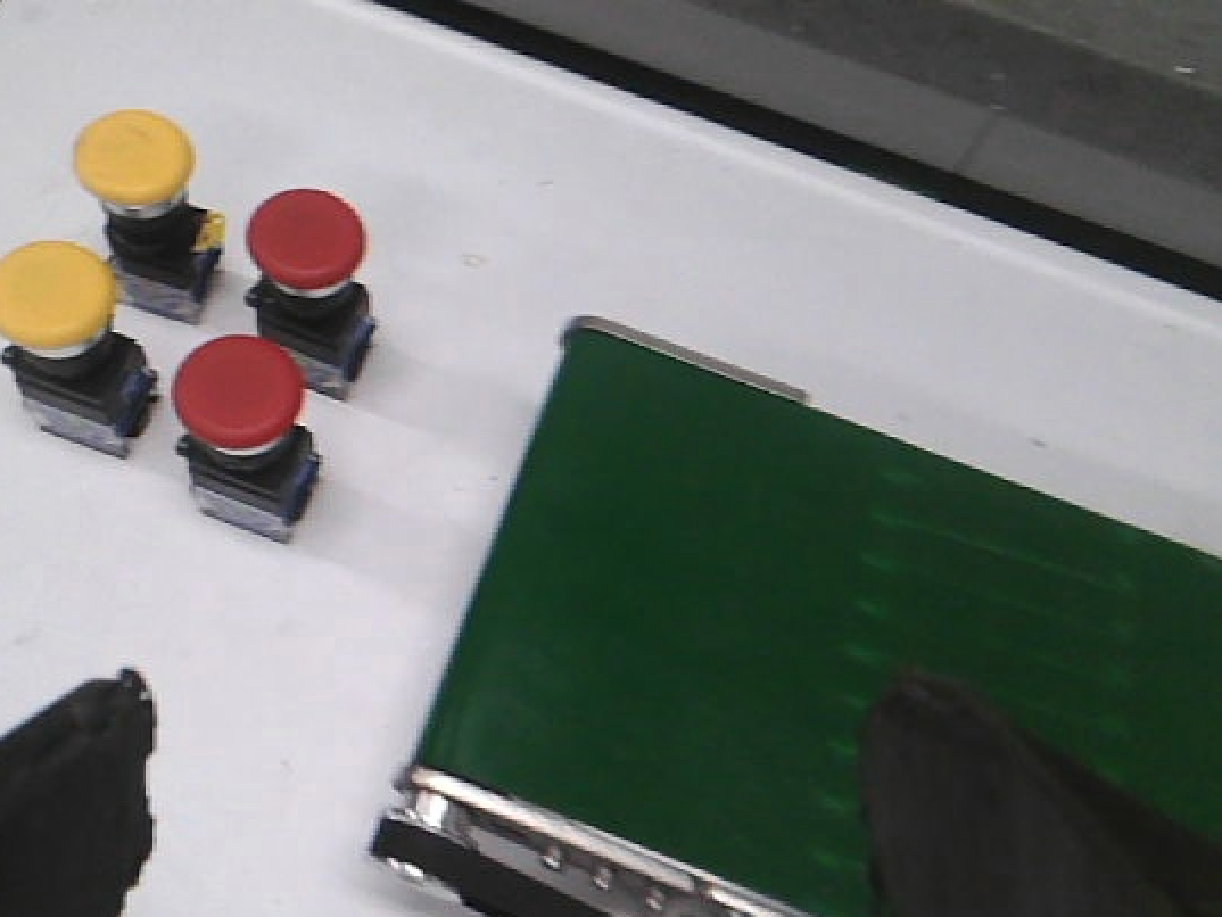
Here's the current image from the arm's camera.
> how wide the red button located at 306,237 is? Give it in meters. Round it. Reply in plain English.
The real width of the red button located at 306,237 is roughly 0.04 metres.
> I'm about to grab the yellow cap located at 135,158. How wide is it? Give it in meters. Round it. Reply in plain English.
Measured across, the yellow cap located at 135,158 comes to 0.04 metres.
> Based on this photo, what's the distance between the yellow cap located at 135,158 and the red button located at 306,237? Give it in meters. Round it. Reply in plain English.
The direct distance between the yellow cap located at 135,158 and the red button located at 306,237 works out to 0.06 metres.
